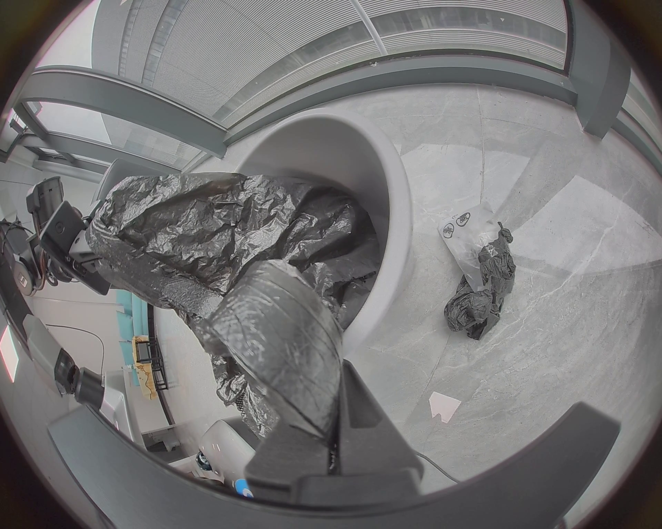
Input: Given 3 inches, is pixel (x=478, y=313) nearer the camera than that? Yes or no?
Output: No
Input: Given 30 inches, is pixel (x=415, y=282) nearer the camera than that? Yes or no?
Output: Yes
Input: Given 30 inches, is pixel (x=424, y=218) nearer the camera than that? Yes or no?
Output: Yes
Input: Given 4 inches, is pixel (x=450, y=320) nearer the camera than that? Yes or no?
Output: No
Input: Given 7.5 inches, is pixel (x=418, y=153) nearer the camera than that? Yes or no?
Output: No
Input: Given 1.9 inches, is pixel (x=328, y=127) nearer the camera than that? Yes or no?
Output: No
